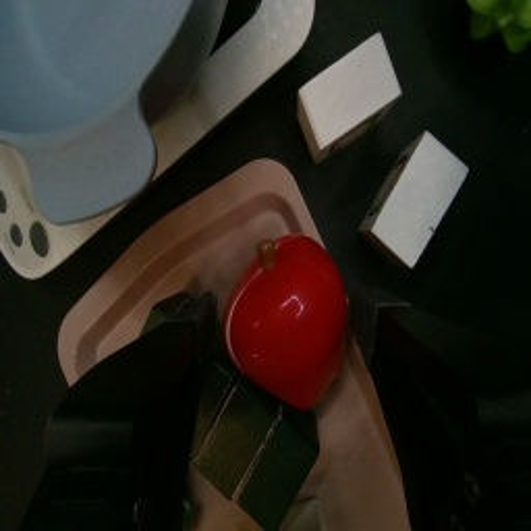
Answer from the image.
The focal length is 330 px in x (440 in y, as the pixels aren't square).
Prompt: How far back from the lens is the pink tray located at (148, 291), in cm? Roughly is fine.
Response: Close to 18 centimeters.

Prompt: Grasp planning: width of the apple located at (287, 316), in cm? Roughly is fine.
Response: Somewhere near 4 centimeters.

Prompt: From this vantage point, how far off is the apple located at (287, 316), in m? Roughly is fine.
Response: 0.12 meters.

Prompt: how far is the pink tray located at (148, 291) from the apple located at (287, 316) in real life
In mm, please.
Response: 92 millimeters

